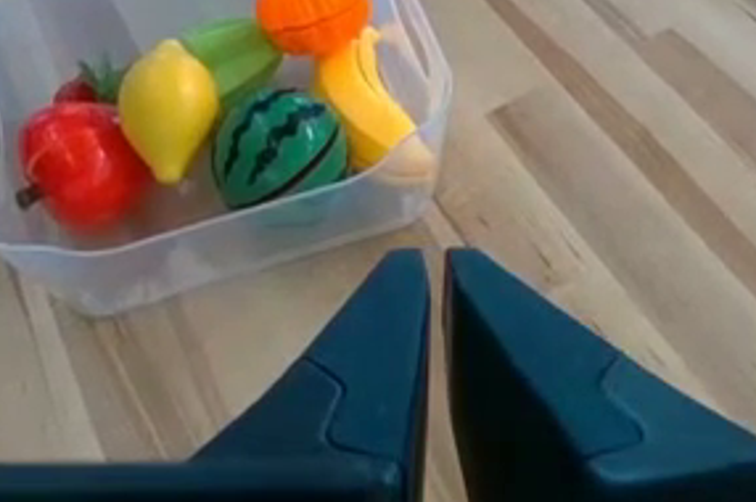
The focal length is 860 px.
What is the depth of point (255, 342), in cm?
37.0
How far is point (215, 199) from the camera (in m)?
0.41
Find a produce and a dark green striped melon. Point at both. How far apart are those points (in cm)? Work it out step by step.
Produce: at (167, 96), depth ≈ 37.1 cm
Dark green striped melon: at (278, 149), depth ≈ 36.5 cm
Difference in the image plane ≈ 5.4 cm
Depth difference = 37.1 − 36.5 = 0.6 cm
Total distance = √(difference in the image plane² + depth difference²) = √(5.4² + 0.6²) = 5.4 cm
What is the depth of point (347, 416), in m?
0.06
